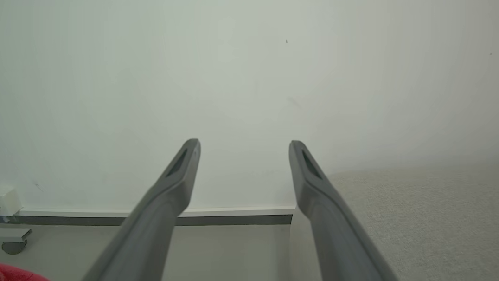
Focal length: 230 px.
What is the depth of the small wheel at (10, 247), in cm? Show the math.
Real size ≈ 7.2 cm
Edges: (2, 248), (24, 246)
Apparent size = √((24 − 2)² + (248 − 246)²) = 22 px
Depth = focal length × real size / apparent size = 230 × 7.2 / 22 = 75.3 cm
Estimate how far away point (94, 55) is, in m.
0.61
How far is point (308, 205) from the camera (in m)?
0.08
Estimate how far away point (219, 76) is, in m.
0.62
